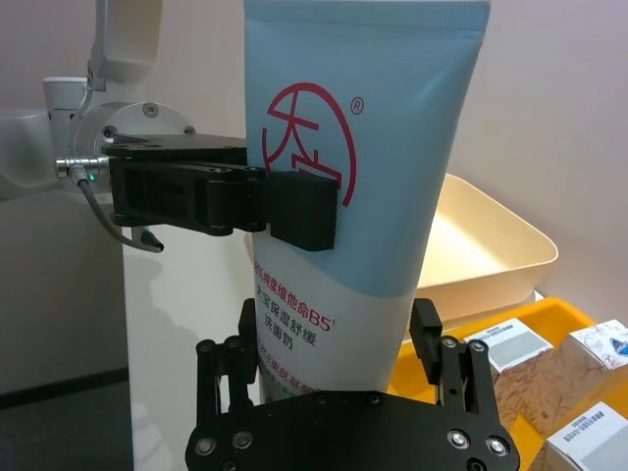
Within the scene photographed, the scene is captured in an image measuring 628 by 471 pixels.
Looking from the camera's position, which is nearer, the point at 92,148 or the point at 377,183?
the point at 377,183

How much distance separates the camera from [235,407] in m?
0.125

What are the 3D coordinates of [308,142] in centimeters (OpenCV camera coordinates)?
(-0.2, -2.3, 9.5)

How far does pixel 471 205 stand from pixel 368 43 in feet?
1.839

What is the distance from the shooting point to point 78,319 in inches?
35.73

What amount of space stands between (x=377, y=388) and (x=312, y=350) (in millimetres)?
26

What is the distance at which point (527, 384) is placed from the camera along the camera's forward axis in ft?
0.966

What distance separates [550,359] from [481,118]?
38.2cm

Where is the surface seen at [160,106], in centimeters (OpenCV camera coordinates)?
(-8.4, -6.9, 20.7)

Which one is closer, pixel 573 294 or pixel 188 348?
pixel 188 348

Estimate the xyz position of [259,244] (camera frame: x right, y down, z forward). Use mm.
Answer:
(-18, 3, 123)

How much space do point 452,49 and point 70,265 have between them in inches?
36.80

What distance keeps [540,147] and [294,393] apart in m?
0.495

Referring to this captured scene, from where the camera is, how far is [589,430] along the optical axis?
0.228 metres

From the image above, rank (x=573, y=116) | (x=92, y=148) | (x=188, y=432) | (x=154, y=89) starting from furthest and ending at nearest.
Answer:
(x=154, y=89)
(x=573, y=116)
(x=188, y=432)
(x=92, y=148)

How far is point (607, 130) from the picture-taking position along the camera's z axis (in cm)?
41.8

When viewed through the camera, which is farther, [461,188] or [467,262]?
[461,188]

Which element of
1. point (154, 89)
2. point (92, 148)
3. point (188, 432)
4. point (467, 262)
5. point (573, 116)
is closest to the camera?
point (92, 148)

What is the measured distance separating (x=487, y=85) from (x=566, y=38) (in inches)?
4.67

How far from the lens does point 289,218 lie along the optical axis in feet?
0.331

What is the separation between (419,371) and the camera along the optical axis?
0.325 meters

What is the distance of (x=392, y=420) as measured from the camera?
11.3 centimetres

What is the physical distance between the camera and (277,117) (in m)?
0.100
